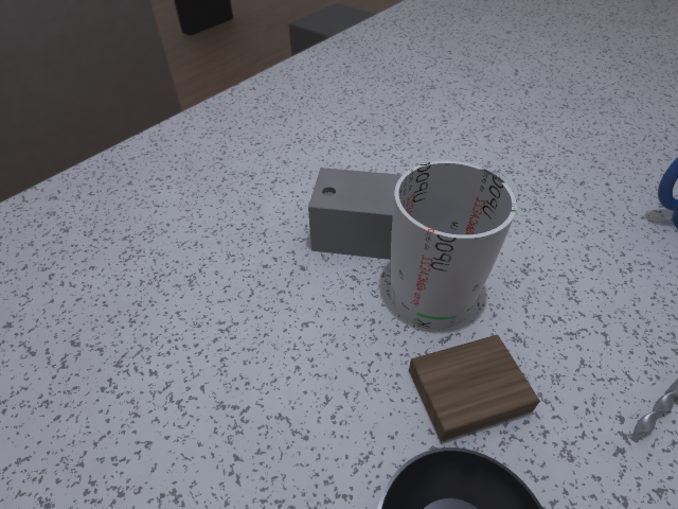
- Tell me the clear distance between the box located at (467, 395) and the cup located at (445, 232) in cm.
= 2.1
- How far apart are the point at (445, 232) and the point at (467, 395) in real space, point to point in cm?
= 11.9
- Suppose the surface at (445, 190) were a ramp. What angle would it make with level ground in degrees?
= 88
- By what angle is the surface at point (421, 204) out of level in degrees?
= 88
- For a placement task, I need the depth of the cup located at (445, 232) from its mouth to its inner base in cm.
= 9.5
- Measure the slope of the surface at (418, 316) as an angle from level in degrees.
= 84
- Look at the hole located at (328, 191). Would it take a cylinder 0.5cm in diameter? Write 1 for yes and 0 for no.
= 1
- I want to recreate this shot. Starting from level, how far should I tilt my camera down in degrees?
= 47
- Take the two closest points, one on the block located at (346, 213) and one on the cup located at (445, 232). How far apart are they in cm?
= 0.7
